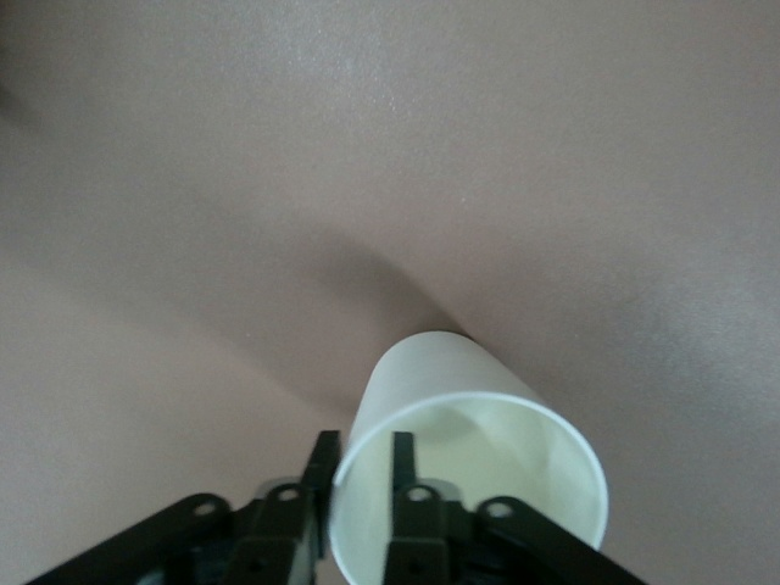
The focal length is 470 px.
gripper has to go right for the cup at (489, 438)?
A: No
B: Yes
B
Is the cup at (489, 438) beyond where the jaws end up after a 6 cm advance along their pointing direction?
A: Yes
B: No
B
